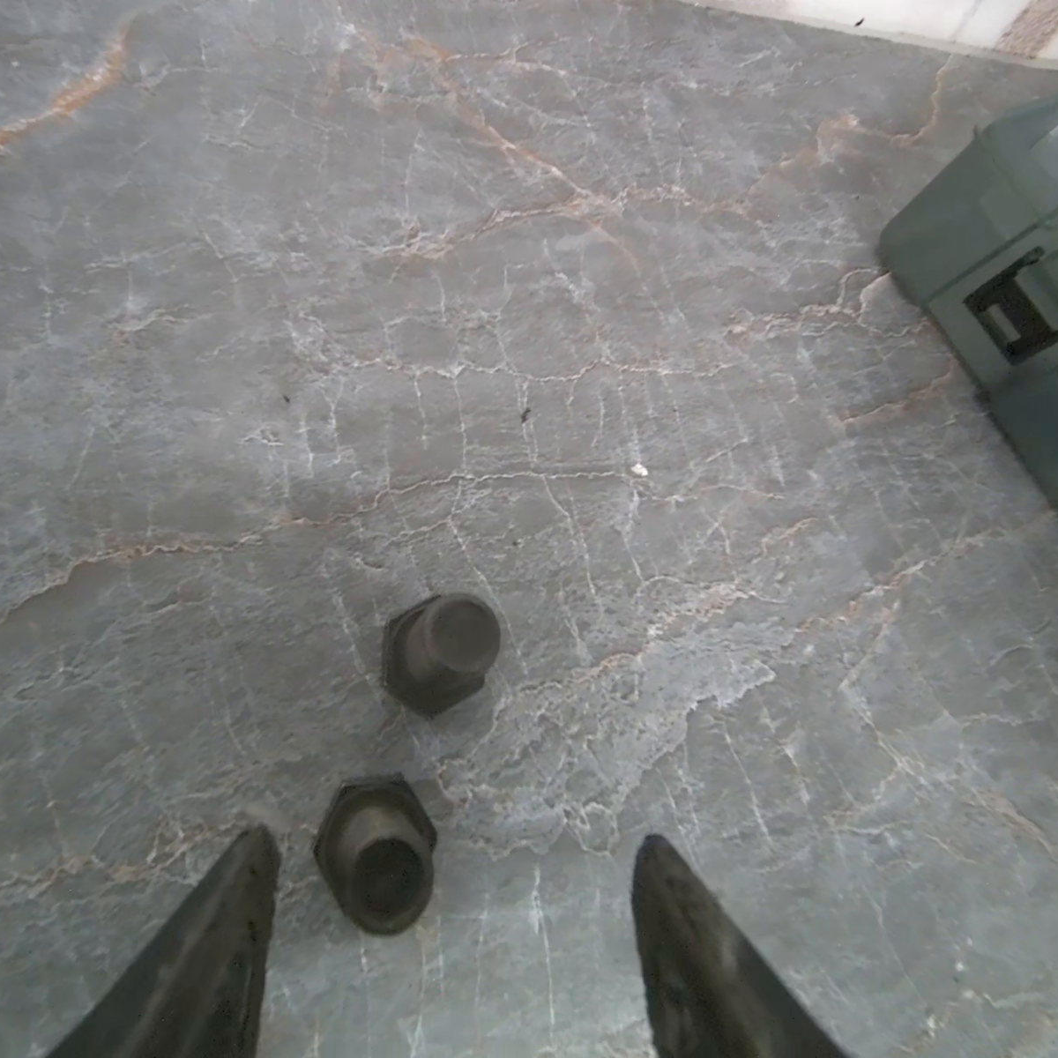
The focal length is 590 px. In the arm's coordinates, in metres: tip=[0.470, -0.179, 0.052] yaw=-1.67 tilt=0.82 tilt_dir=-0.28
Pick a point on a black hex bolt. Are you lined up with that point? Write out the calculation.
Black hex bolt: at (378, 856)
Spot straight below the gripper: (444, 858)
Gap right in the image ≈ -0.011 m
Gap up in the image ≈ 0.001 m
Image right, in the arm's axes = (cos(yaw), sin(yaw)) = (cos(-1.67), sin(-1.67)) = (-0.099, -0.995)
Image up, in the arm's axes = (-sin(yaw), cos(yaw)) = (0.995, -0.099)
Move = gap right · image right + gap up · image up = -0.011 · (-0.099, -0.995) + 0.001 · (0.995, -0.099) = (0.002, 0.011) m
New position = tip + move = (0.470, -0.179) + (0.002, 0.011) = (0.472, -0.168) m
Distance to move = √(0.002² + 0.011²) = 0.011 m
Lined up (within 0.02 m)? 0.011 < 0.02, so yes
